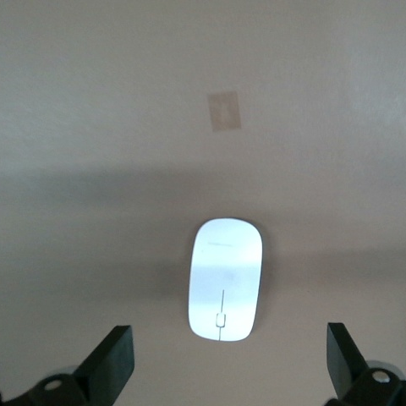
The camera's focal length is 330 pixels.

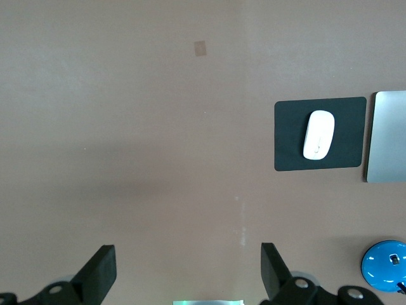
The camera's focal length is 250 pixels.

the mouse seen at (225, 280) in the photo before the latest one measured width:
6 centimeters
